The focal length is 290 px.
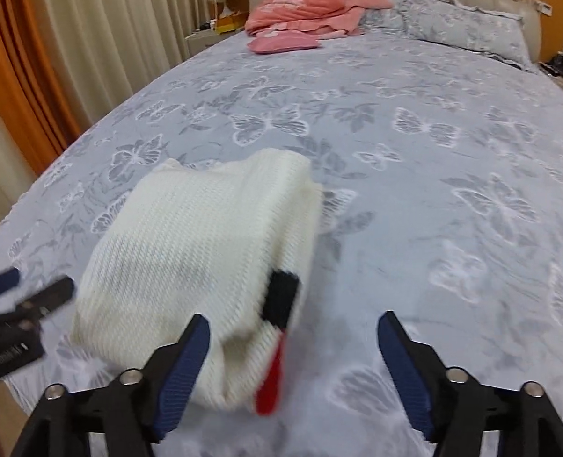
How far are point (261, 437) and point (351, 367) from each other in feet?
0.30

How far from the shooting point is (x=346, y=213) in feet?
1.05

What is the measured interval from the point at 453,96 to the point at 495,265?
0.49 meters

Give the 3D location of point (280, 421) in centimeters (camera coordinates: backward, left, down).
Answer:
(-18.5, 0.3, 14.6)

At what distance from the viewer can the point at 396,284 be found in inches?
9.99

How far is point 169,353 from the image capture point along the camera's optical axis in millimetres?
84

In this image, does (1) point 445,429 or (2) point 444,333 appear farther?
(2) point 444,333

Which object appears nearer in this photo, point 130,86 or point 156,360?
point 156,360

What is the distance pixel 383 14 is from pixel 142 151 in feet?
4.08

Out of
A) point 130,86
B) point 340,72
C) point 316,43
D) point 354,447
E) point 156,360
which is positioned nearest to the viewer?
point 156,360

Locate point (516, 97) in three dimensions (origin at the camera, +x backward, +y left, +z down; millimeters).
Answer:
(-574, -684, -404)

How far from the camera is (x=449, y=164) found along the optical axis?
0.37m

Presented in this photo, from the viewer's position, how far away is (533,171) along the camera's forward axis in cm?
34.8

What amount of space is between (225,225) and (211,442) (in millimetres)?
180

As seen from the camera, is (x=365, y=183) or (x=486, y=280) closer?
(x=486, y=280)

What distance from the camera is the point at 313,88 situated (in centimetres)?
58.7

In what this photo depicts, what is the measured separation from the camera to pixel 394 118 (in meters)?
0.47

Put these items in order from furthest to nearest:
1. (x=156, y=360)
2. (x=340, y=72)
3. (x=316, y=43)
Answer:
(x=316, y=43) → (x=340, y=72) → (x=156, y=360)

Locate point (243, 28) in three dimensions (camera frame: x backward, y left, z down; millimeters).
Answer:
(-1541, 258, -1301)

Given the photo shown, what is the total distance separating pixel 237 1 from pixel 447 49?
4.929 ft

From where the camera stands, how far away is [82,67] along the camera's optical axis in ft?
3.30

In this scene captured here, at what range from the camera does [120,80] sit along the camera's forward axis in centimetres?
124.8

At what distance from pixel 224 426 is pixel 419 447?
0.501 ft
